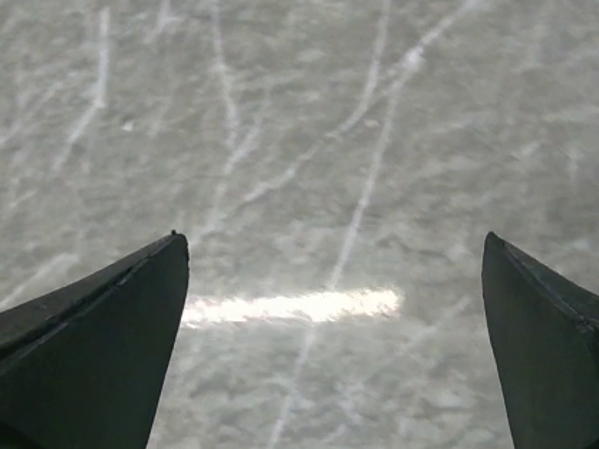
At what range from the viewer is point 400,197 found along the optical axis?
1.191ft

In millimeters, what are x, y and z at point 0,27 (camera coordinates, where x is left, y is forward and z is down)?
(284, 548, -188)

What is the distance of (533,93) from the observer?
34.5cm

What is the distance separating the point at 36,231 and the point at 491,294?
1.374ft

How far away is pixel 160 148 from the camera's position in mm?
444

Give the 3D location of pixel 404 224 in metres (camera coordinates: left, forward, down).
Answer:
(-0.067, 0.358, 0.000)

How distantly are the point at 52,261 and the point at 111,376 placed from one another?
0.378 metres

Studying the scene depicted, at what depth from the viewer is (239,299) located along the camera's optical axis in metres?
0.389

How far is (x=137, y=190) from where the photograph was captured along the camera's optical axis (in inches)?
17.39

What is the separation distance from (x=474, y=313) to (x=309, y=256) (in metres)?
0.112

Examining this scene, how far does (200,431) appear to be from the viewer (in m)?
0.376

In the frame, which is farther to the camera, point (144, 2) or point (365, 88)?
point (144, 2)

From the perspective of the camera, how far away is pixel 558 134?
1.096 feet

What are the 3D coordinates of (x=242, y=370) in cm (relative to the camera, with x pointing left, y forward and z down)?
(3.6, 37.5, 9.3)

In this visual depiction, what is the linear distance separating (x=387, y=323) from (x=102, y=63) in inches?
12.96

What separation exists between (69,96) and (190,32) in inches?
4.74

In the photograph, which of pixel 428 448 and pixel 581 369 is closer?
pixel 581 369

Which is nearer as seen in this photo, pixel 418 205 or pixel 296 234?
pixel 418 205

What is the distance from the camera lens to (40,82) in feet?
1.673

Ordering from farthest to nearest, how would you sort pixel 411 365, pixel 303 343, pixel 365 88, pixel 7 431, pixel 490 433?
pixel 365 88, pixel 303 343, pixel 411 365, pixel 490 433, pixel 7 431

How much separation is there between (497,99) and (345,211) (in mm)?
124

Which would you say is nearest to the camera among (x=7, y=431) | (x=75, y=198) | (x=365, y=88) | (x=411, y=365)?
(x=7, y=431)

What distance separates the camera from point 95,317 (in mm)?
103
